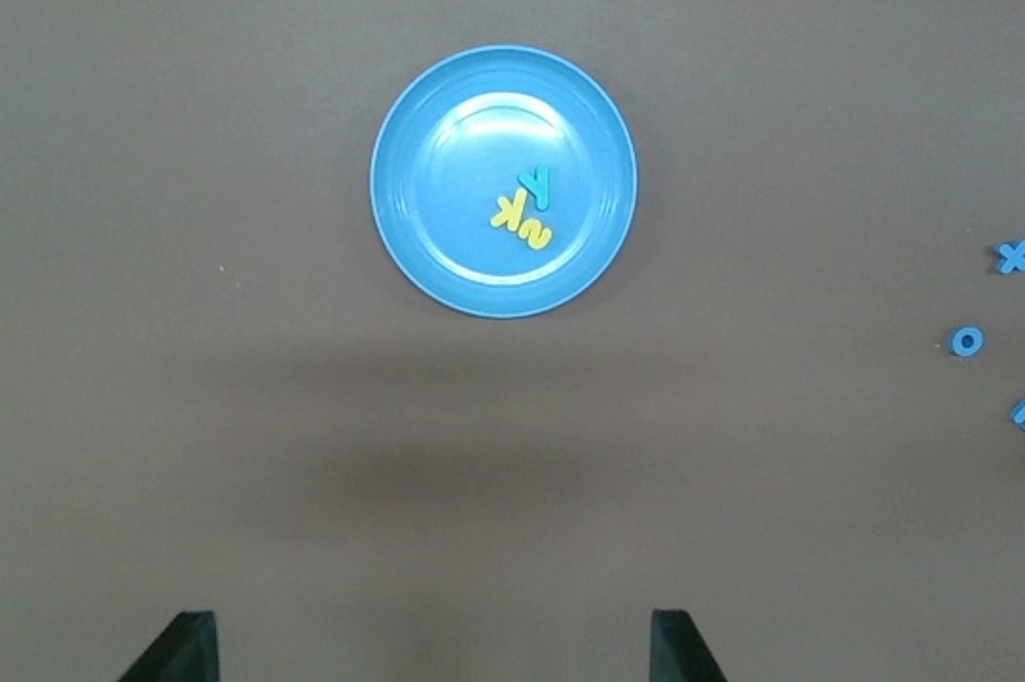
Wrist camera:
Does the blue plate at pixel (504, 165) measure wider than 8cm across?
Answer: yes
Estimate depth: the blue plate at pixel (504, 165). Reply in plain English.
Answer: Approximately 55.7cm.
